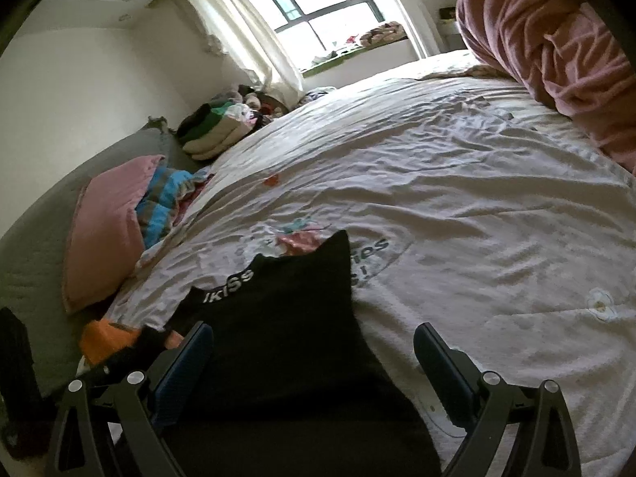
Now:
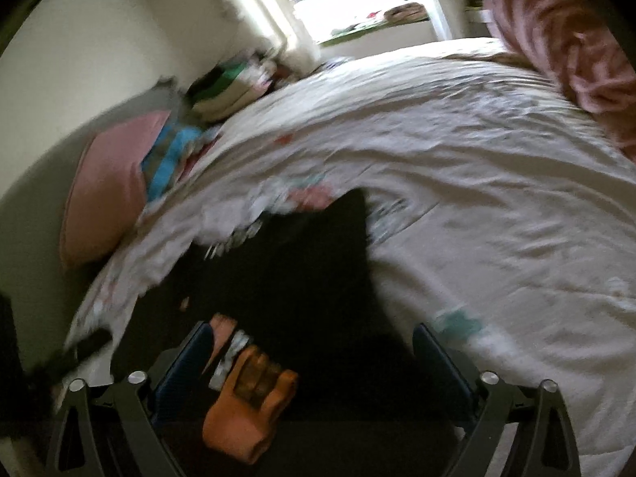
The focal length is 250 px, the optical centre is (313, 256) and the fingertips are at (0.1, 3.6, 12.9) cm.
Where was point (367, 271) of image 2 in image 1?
[350, 313]
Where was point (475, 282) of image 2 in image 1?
[451, 314]
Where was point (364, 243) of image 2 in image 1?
[346, 287]
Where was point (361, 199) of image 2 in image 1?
[343, 243]
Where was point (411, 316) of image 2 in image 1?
[391, 353]
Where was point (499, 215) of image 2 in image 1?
[475, 245]
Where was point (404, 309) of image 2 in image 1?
[385, 347]
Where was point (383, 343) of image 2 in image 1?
[369, 373]
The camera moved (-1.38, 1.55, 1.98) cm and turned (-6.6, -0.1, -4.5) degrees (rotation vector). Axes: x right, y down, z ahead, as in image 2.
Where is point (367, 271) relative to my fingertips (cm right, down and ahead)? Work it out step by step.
In image 1: (350, 313)
Lens distortion: small
With the camera's turn undone = (350, 313) rotated by (6.6, 0.1, 4.5) degrees = (346, 286)
Disparity in x = 346 − 367 = -21 px
Pixels from centre = 346 − 313 = 33 px
Depth = (focal length × move right − pixels from centre × move ahead) ÷ disparity = (250 × (-1.38) − 33 × 1.98) ÷ (-21) = (-345 − 65.34) ÷ (-21) = -410.34 ÷ (-21) = 19.5 cm
Right of the camera = (x − centre x) × depth ÷ focal length = (367 − 313) × 19.5 ÷ 250 = 4.2 cm
Down from the camera = (y − centre y) × depth ÷ focal length = (271 − 256) × 19.5 ÷ 250 = 1.2 cm
Offset = (right, down, depth) − fingertips = (4.2, 1.2, 19.5) − (0.1, 3.6, 12.9) = (4.1, -2.4, 6.6) cm
Between the fingers? no
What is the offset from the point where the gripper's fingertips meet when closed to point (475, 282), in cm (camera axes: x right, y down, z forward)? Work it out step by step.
In image 1: (451, 314)
Lens distortion: too large to triangulate
Estimated depth ≈ 15.9 cm
Right of the camera ≈ 12.2 cm
Down from the camera ≈ 2.0 cm
Offset = (right, down, depth) − fingertips = (12.2, 2.0, 15.9) − (0.1, 3.6, 12.9) = (12.1, -1.6, 3.0) cm
Between the fingers? no
